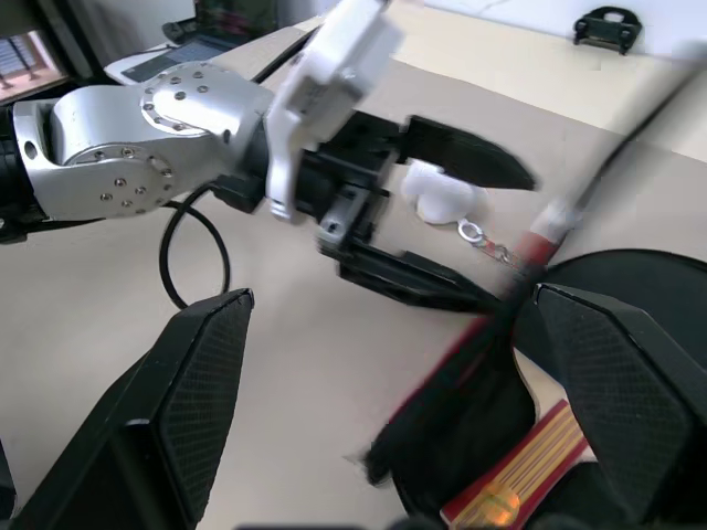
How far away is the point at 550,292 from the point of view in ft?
0.33

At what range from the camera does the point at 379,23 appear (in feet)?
0.55

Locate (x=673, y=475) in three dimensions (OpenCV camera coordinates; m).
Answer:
(0.047, 0.030, 0.062)

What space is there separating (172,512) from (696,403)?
77 mm

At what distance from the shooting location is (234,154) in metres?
0.24

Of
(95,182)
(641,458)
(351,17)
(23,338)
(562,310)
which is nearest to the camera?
(641,458)

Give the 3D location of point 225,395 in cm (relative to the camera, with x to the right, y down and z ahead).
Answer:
(-2.3, 2.5, 8.4)

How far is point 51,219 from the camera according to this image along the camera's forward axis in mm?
237

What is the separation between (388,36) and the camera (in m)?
0.17

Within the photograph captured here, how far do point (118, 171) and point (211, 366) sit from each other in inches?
7.39

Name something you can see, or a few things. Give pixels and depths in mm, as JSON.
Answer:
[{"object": "white ball", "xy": [439, 199], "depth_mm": 363}]

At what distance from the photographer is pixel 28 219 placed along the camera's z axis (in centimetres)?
23.3

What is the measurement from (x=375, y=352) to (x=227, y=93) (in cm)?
18.2

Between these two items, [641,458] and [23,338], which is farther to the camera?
[23,338]

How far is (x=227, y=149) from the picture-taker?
0.785 feet

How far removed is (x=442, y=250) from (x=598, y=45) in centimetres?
48.7

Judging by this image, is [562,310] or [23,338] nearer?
[562,310]

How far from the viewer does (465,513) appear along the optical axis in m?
0.20
